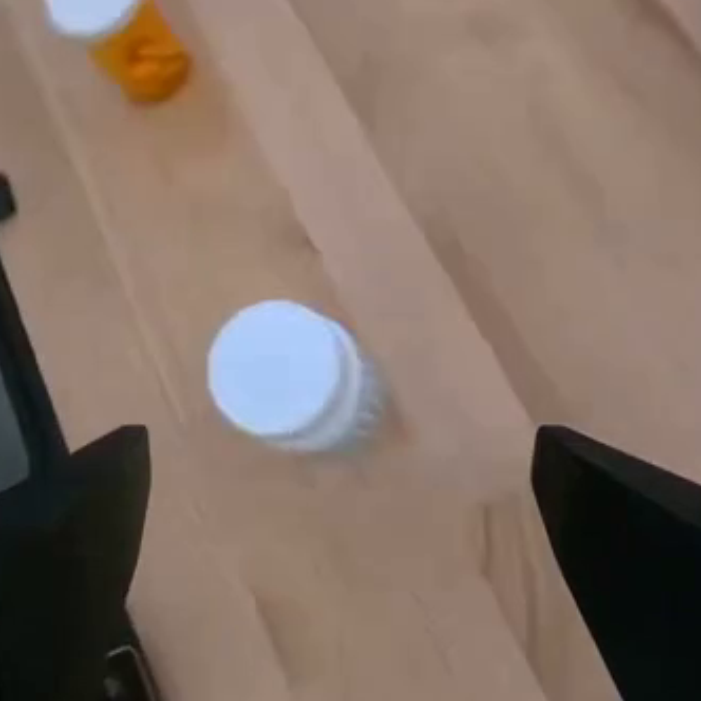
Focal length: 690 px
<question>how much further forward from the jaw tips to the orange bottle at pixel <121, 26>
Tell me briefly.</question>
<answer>Still 23.3 centimetres.</answer>
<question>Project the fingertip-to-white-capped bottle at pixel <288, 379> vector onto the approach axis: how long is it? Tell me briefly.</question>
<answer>Something like 9.8 centimetres.</answer>
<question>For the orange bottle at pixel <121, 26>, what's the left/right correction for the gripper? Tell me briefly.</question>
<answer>Close to 8.2 centimetres to the left.</answer>
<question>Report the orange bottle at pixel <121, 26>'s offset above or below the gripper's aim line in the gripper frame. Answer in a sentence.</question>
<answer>It's 7.7 centimetres up in the gripper's frame.</answer>
